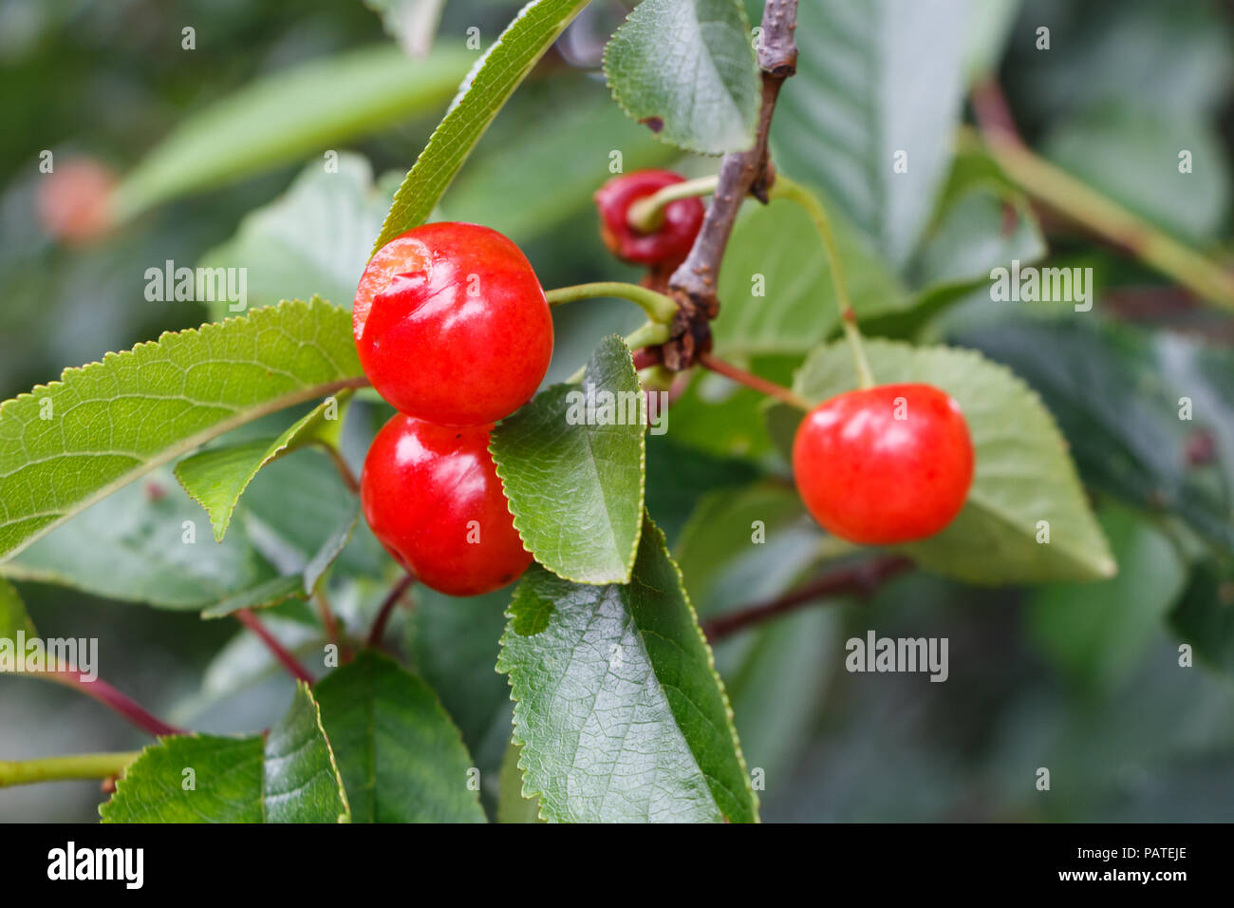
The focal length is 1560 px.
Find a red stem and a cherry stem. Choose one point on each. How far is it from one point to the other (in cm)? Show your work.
Red stem: pixel (114, 701), depth: about 19.1 cm
Cherry stem: pixel (835, 264), depth: about 17.9 cm
Difference across the image: about 10.1 cm
Depth difference = 19.1 - 17.9 = 1.2 cm
Distance = sqrt(difference across the image^2 + depth difference^2) = sqrt(10.1^2 + 1.2^2) = 10.2 cm
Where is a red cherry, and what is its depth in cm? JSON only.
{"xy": [453, 325], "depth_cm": 15.0}
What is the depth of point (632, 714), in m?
0.154
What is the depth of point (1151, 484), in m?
0.229
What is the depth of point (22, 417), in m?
0.153
